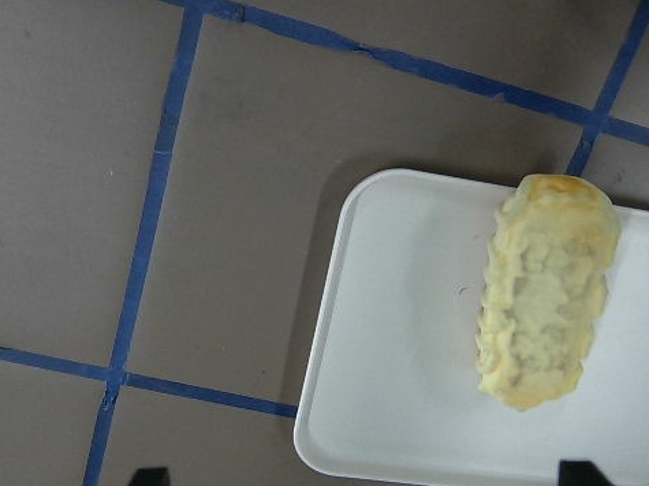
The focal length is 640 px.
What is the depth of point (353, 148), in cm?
36.5
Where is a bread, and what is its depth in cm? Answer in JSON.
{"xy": [554, 242], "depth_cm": 34.0}
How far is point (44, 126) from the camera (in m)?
0.349
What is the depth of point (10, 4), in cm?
32.6
